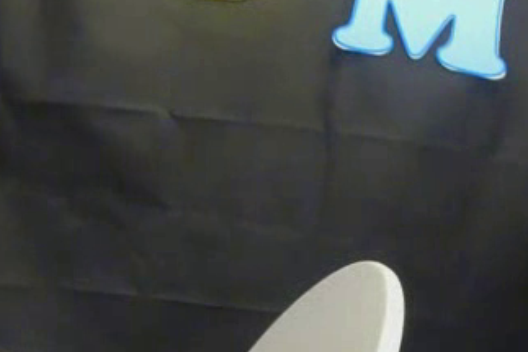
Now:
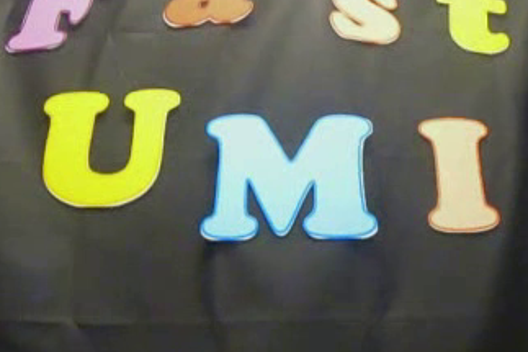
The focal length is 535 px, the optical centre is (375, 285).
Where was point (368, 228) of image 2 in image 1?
[497, 71]
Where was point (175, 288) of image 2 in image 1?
[292, 91]
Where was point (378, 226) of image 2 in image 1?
[505, 71]
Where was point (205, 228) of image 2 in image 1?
[337, 36]
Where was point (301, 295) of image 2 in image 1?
[421, 120]
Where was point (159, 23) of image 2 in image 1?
out of view
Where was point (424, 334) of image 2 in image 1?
[515, 185]
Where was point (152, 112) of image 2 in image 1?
out of view
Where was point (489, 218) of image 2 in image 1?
out of view
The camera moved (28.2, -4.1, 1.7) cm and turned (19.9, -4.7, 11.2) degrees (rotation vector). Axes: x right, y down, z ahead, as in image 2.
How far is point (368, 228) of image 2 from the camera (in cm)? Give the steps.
Same point in image 1: (497, 71)
Lens distortion: too large to triangulate
Depth ≈ 113.1 cm
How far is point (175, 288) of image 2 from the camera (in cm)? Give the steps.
Same point in image 1: (292, 91)
Lens distortion: too large to triangulate
Depth ≈ 102.6 cm
